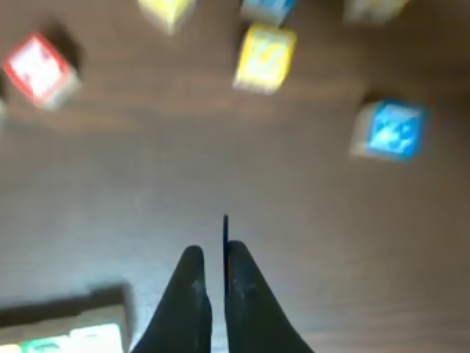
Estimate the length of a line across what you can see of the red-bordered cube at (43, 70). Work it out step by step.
Physical size ≈ 3.2 cm
Edges: (22, 91), (60, 55)
Size in the image = √((60 - 22)² + (91 - 55)²) = 52 px
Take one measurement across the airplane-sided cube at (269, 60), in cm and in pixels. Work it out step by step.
Physical size ≈ 3.1 cm
Edges: (242, 54), (288, 65)
Size in the image = √((288 - 242)² + (65 - 54)²) = 47 px
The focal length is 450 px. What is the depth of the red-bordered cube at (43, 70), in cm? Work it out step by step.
Distance from the camera = focal length × physical size / size in the image = 450 × 3.2 / 52 = 27.7 cm
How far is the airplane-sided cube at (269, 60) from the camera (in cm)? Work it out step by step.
Distance from the camera = focal length × physical size / size in the image = 450 × 3.1 / 47 = 29.7 cm
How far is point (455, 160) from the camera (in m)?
0.32
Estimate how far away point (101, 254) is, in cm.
30.3
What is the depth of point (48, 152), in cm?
30.6
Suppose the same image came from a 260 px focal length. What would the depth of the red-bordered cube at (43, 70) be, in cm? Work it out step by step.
Distance from the camera = focal length × physical size / size in the image = 260 × 3.2 / 52 = 16.0 cm
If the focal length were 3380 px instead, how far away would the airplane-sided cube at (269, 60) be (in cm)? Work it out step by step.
Distance from the camera = focal length × physical size / size in the image = 3380 × 3.1 / 47 = 222.9 cm
